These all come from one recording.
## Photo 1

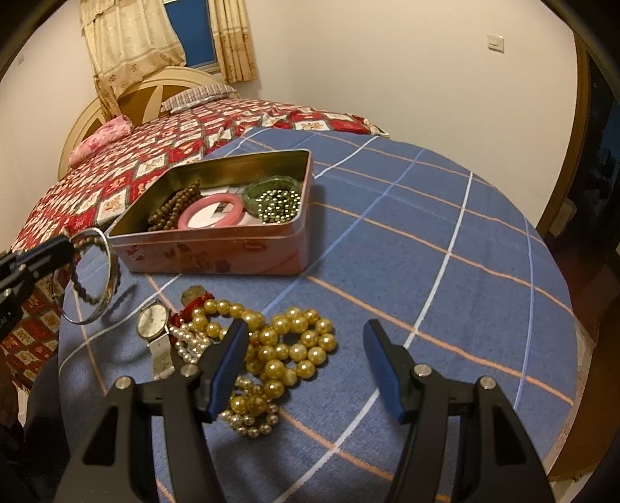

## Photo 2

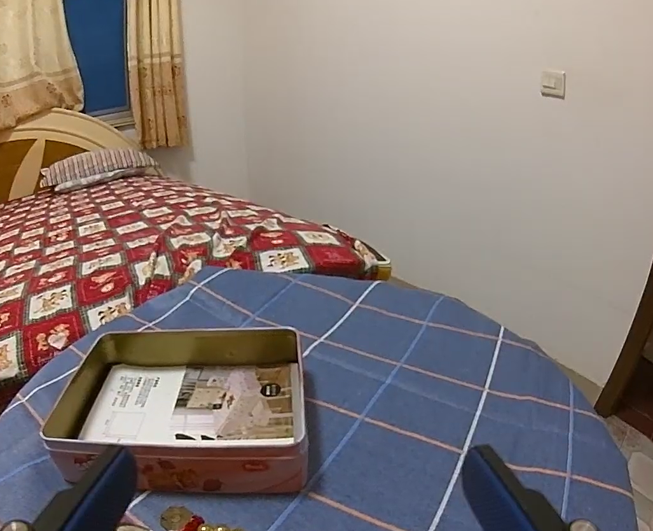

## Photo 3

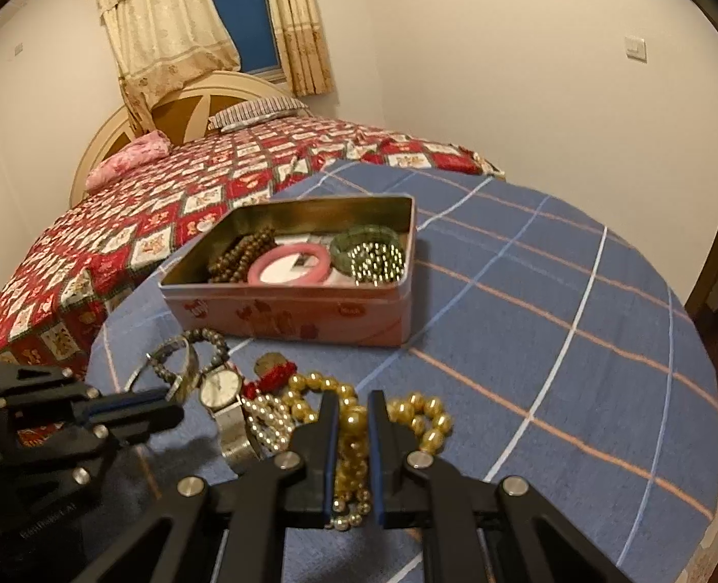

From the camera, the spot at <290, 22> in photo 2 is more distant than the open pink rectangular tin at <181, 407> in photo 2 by 1.58 m.
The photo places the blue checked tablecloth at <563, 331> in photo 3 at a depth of 0.19 m.
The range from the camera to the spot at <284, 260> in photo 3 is 0.30 m.
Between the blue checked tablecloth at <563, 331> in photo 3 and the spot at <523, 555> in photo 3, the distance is 0.19 m.
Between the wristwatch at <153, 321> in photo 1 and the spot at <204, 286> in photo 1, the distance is 0.05 m.
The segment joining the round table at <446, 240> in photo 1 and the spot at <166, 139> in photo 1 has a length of 0.87 m.
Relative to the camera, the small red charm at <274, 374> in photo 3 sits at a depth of 0.18 m.
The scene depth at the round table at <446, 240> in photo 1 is 0.19 m.
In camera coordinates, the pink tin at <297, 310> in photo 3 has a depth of 0.20 m.
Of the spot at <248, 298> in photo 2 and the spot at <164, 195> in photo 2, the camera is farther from the spot at <164, 195> in photo 2.
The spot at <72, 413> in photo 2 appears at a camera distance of 0.25 m.
